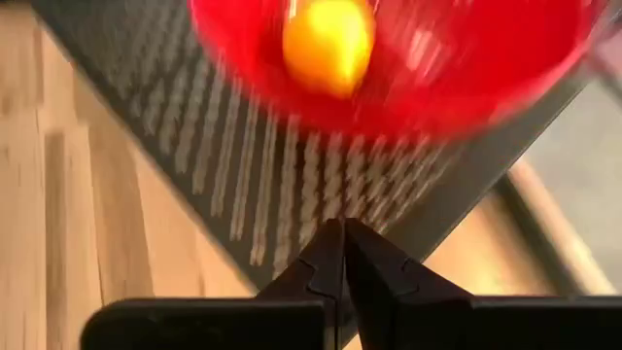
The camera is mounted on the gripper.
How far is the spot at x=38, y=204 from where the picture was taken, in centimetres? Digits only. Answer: 29.9
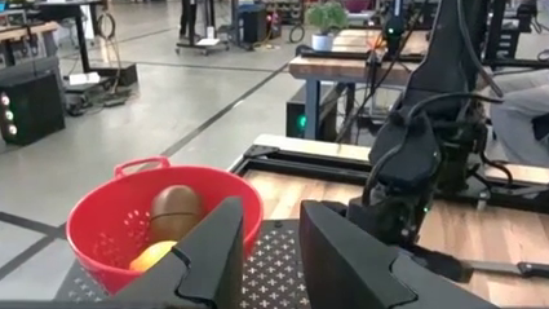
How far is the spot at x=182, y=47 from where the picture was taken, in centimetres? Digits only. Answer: 658.1
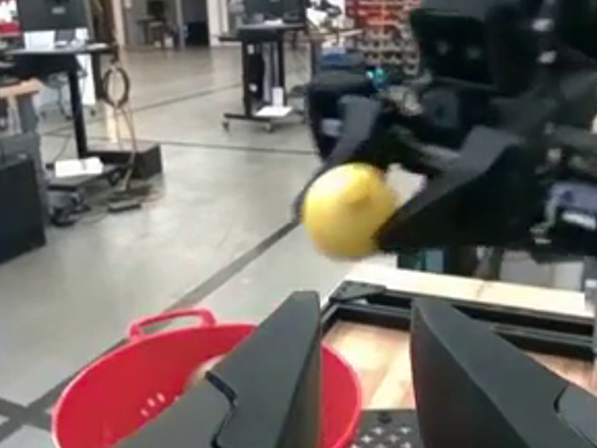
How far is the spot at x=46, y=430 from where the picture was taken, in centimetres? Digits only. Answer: 217.4
